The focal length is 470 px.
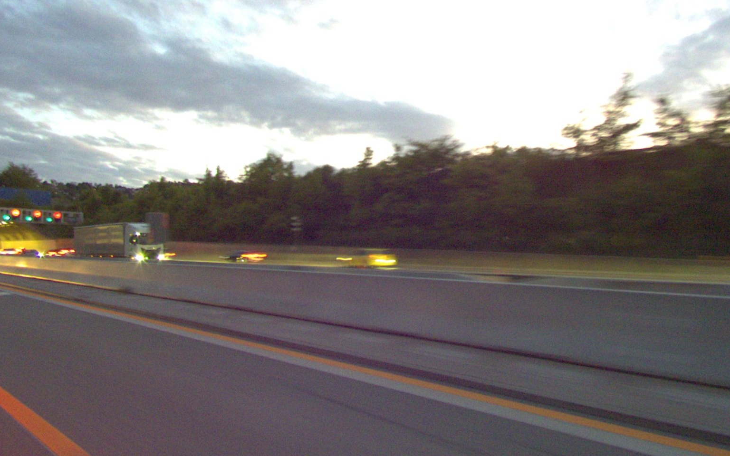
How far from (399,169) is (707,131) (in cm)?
2709

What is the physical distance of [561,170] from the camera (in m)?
44.8

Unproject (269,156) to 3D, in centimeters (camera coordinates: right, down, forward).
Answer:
(-1440, -1051, 7171)

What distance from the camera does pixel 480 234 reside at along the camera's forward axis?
39.6m

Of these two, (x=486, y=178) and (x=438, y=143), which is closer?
(x=486, y=178)

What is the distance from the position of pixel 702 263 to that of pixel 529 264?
981 centimetres

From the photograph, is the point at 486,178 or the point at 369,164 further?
the point at 369,164

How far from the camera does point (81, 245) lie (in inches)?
2018

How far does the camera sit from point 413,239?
42835 mm

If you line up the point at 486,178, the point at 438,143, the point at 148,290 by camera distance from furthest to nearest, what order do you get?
1. the point at 438,143
2. the point at 486,178
3. the point at 148,290

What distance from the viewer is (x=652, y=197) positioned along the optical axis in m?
31.9

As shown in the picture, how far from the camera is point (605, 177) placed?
4000cm

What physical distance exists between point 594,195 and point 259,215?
43.4 m

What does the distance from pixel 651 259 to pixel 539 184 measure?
51.7 feet

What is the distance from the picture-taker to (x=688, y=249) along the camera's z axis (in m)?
29.1

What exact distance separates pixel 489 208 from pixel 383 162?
17042 millimetres

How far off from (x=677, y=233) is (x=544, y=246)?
26.8 ft

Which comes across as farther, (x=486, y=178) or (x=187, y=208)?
(x=187, y=208)

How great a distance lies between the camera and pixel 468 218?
40.5m

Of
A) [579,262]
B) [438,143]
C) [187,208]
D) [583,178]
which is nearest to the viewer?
[579,262]

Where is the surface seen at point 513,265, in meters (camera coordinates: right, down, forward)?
(10.49, 2.60, 33.40)

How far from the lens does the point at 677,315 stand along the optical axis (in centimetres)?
478

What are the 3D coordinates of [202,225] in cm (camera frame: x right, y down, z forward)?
(-2407, -32, 7024)
